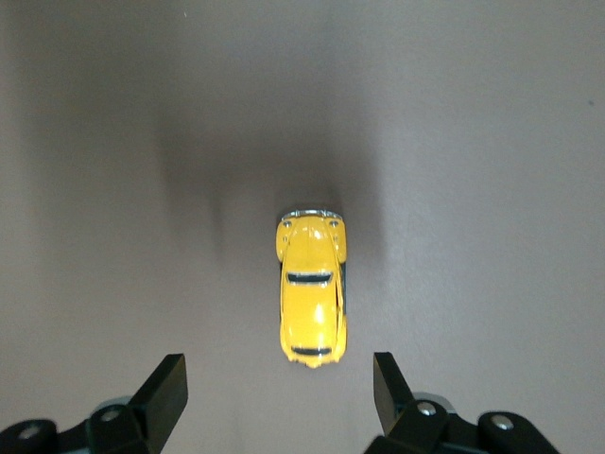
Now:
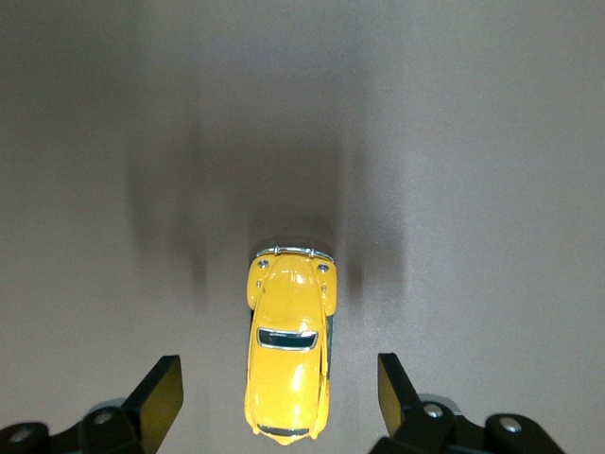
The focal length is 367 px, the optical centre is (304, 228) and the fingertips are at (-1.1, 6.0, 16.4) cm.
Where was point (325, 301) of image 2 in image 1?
[337, 249]
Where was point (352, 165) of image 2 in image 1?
[351, 142]
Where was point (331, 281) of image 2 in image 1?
[341, 233]
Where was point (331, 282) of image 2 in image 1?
[341, 234]
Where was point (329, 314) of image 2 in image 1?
[341, 261]
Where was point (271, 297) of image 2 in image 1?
[295, 248]
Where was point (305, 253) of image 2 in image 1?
[320, 214]
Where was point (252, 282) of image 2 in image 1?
[280, 238]
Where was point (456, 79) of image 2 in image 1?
[429, 67]
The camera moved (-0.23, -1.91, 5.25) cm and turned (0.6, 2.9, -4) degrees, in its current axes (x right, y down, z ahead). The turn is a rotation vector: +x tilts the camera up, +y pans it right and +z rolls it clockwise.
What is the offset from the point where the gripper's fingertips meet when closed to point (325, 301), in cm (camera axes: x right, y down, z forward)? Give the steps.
In image 1: (337, 249)
Lens distortion: small
Corrected for the turn = (337, 249) rotated by (-0.6, -2.9, 4) degrees = (317, 254)
Shift in y = 254 - 301 = -47 px
Pixels from centre = 254 - 228 = 26 px
Depth = (focal length · move down - pixels from centre · move ahead) / shift = (367 · (-1.91) - 26 · 5.25) / (-47) = (-700.97 - 136.5) / (-47) = -837.47 / (-47) = 17.8 cm
Right of the camera = (x - centre x) · depth / focal length = (325 - 304) · 17.8 / 367 = 1.0 cm
Down from the camera = (y - centre y) · depth / focal length = (301 - 228) · 17.8 / 367 = 3.5 cm
Offset = (right, down, depth) - fingertips = (1.0, 3.5, 17.8) - (-1.1, 6.0, 16.4) = (2.1, -2.5, 1.4) cm
Would closing now pinch that exact spot? no
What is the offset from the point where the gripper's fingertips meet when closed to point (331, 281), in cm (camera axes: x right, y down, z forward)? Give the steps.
In image 1: (341, 233)
Lens distortion: small
Corrected for the turn = (341, 233) rotated by (-0.6, -2.9, 4) degrees = (322, 239)
Shift in y = 239 - 281 = -42 px
Pixels from centre = 239 - 228 = 11 px
Depth = (focal length · move down - pixels from centre · move ahead) / shift = (367 · (-1.91) - 11 · 5.25) / (-42) = (-700.97 - 57.75) / (-42) = -758.72 / (-42) = 18.1 cm
Right of the camera = (x - centre x) · depth / focal length = (331 - 304) · 18.1 / 367 = 1.3 cm
Down from the camera = (y - centre y) · depth / focal length = (281 - 228) · 18.1 / 367 = 2.6 cm
Offset = (right, down, depth) - fingertips = (1.3, 2.6, 18.1) - (-1.1, 6.0, 16.4) = (2.4, -3.4, 1.7) cm
Would closing now pinch that exact spot? no
